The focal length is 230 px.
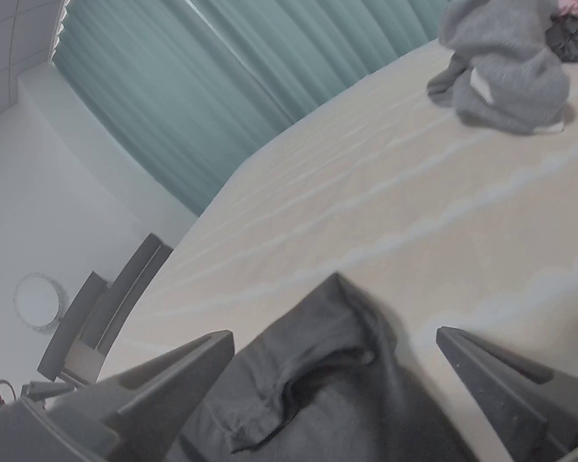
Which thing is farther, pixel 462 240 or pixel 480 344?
pixel 462 240

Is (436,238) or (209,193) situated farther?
(209,193)

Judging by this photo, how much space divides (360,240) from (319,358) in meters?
0.102

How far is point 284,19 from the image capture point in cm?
99.4

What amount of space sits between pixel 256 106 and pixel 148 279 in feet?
6.000

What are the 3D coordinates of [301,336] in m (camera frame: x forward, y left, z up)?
(0.142, -0.007, -0.069)

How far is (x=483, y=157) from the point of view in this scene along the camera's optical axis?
135mm

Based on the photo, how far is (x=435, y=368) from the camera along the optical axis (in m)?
0.084

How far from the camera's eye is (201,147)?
1.848 metres

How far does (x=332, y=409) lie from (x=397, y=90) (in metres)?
0.543

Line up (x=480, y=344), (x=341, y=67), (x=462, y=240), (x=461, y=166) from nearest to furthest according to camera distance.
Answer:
1. (x=480, y=344)
2. (x=462, y=240)
3. (x=461, y=166)
4. (x=341, y=67)

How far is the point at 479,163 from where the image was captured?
0.445 feet

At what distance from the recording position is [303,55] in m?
1.124

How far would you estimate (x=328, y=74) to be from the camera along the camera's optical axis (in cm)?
116.7

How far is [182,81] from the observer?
1.437 meters

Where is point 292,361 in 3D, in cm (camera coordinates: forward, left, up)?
(12.6, 0.0, -7.8)

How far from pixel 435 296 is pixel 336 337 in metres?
0.061

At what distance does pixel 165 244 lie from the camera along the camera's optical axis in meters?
2.234

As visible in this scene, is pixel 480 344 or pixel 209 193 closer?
pixel 480 344

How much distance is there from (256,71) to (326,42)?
483mm

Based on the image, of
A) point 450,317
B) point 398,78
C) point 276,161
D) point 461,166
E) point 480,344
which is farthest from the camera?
point 276,161

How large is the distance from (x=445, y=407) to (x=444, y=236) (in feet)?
0.331

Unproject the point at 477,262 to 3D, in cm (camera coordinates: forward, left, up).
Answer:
(9.8, -10.4, -1.9)
